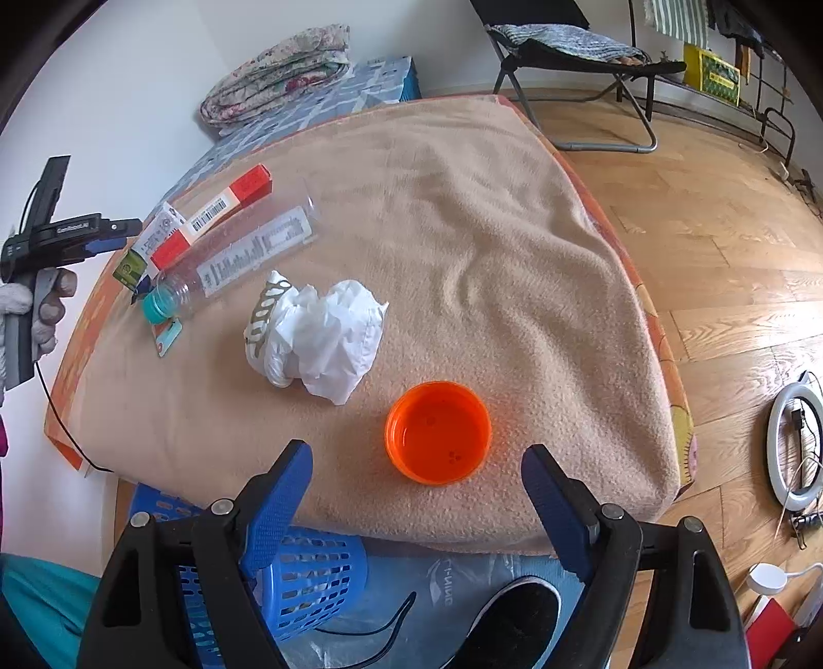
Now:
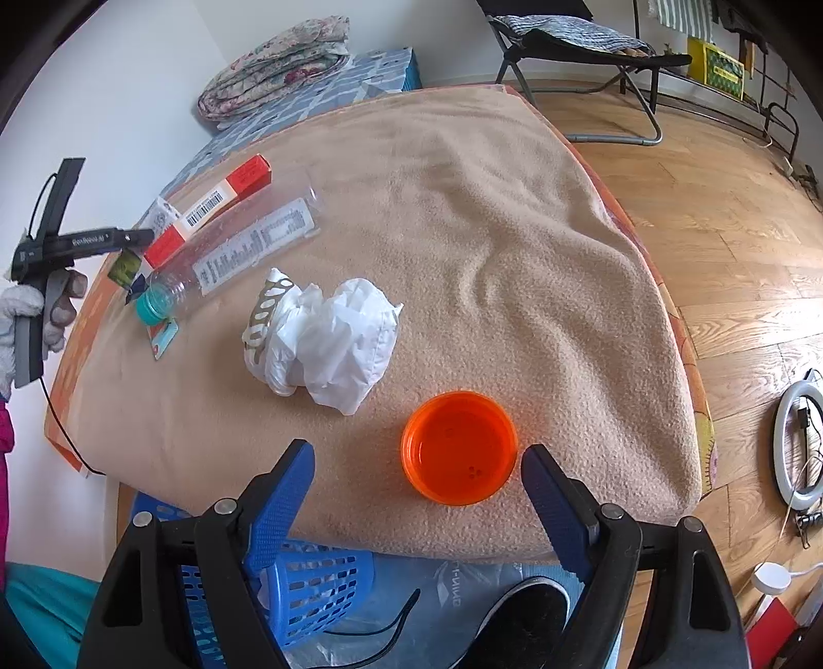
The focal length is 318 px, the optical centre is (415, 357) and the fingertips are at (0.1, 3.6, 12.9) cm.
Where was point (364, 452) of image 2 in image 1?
[353, 439]
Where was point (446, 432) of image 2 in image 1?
[428, 419]
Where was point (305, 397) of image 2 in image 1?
[300, 388]
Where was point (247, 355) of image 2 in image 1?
[248, 350]
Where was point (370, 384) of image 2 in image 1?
[358, 375]
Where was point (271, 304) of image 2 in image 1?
[271, 303]
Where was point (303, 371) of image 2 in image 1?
[298, 363]
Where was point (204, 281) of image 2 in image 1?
[207, 283]
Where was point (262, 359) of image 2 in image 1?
[262, 353]
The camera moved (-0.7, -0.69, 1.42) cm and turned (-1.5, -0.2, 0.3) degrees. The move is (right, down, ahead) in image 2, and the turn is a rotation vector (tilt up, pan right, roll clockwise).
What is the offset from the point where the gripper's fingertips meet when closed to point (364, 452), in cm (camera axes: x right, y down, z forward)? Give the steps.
Same point in image 1: (353, 439)
Lens distortion: small
With the camera's turn undone = (353, 439) rotated by (1.5, 0.2, -0.3) degrees = (355, 430)
Shift in y = 430 - 452 = -22 px
Pixels from centre = 430 - 357 = 73 px
Depth = (focal length × move down - pixels from centre × move ahead) / shift = (318 × (-0.69) - 73 × 1.42) / (-22) = (-219.42 - 103.66) / (-22) = -323.08 / (-22) = 14.7 cm
Right of the camera ≈ -2.4 cm
Down from the camera ≈ 4.6 cm
From the fingertips = (right, down, depth) - fingertips = (-2.4, 4.6, 14.7) - (0.1, 3.6, 12.9) = (-2.5, 1.0, 1.8) cm
Is that point where the fingertips would close? maybe
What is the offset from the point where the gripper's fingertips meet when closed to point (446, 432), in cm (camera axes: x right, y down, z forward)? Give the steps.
Same point in image 1: (428, 419)
Lens distortion: small
With the camera's turn undone = (428, 419) rotated by (1.5, 0.2, -0.3) degrees = (429, 410)
Shift in y = 410 - 432 = -22 px
Pixels from centre = 410 - 357 = 53 px
Depth = (focal length × move down - pixels from centre × move ahead) / shift = (318 × (-0.69) - 53 × 1.42) / (-22) = (-219.42 - 75.26) / (-22) = -294.68 / (-22) = 13.4 cm
Right of the camera = (x - centre x) × depth / focal length = (446 - 415) × 13.4 / 318 = 1.3 cm
Down from the camera = (y - centre y) × depth / focal length = (432 - 357) × 13.4 / 318 = 3.2 cm
From the fingertips = (right, down, depth) - fingertips = (1.3, 3.2, 13.4) - (0.1, 3.6, 12.9) = (1.2, -0.4, 0.5) cm
Is that point where the fingertips would close? maybe
